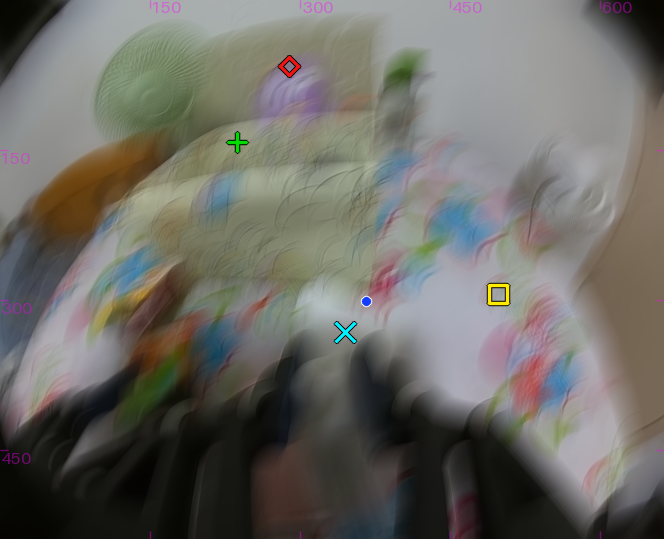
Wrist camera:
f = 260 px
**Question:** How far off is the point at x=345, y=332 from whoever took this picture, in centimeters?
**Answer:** 12

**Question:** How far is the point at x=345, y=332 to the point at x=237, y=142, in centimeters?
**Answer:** 24

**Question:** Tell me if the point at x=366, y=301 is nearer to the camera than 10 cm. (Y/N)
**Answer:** N.

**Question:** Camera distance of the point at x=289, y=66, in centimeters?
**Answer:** 38

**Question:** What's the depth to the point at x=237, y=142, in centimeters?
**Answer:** 24

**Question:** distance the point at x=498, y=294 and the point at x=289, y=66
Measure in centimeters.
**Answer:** 56

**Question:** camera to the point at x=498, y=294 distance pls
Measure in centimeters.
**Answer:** 19

